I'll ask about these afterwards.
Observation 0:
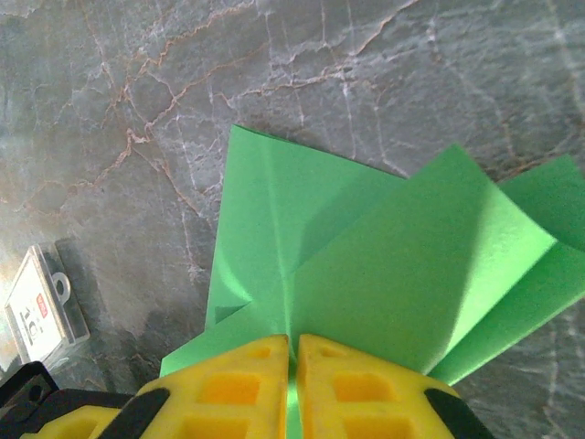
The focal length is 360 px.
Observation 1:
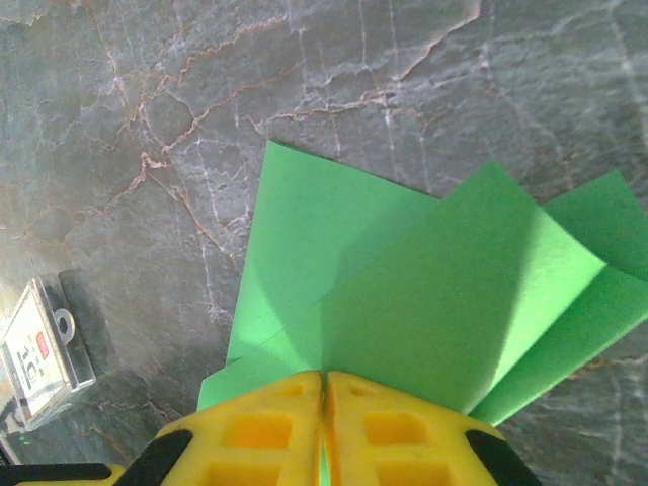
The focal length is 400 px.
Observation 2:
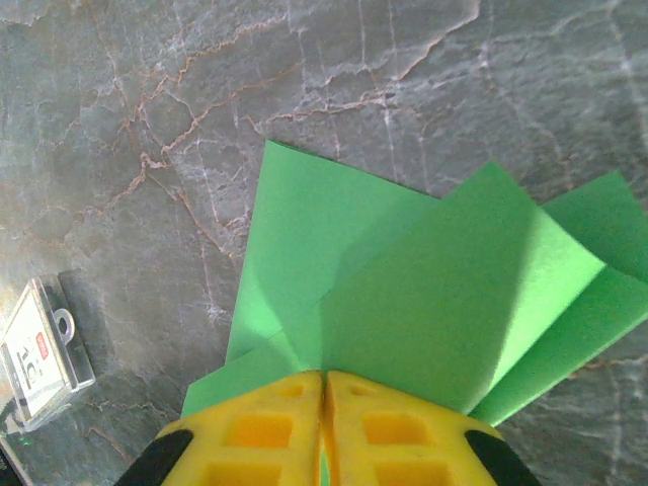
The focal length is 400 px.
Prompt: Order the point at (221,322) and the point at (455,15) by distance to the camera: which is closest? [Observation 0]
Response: Going with the point at (455,15).

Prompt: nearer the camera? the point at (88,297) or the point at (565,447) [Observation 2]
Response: That's the point at (565,447).

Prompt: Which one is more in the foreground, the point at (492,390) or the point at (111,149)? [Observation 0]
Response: The point at (492,390) is closer.

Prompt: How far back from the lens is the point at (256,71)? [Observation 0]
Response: 8.8 cm from the camera.

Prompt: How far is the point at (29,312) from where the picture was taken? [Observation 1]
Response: 18.4 cm or so.

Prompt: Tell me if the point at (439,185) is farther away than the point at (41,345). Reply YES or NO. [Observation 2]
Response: NO.

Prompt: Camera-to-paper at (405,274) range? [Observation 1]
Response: It's roughly 7.3 cm from the lens.

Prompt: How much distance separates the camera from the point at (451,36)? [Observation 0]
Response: It's roughly 6.1 cm from the lens.

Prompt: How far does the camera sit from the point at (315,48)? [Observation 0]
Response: I'd say 7.7 cm.

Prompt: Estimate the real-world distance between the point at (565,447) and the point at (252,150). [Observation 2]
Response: Somewhere around 8.7 cm.

